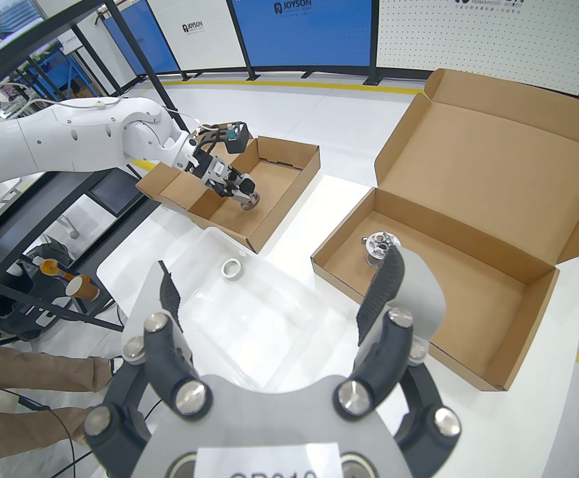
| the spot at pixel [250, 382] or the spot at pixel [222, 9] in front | The spot at pixel [250, 382]. |
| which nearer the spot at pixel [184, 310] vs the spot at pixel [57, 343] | The spot at pixel [184, 310]. |
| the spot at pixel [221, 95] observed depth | 2.189 m. |
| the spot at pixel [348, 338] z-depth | 0.373 m. |
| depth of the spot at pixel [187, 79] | 2.710 m. |
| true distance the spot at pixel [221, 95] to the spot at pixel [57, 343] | 2.392 m. |
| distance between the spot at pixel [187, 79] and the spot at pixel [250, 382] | 3.482 m. |
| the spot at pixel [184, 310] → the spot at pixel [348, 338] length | 0.339 m. |
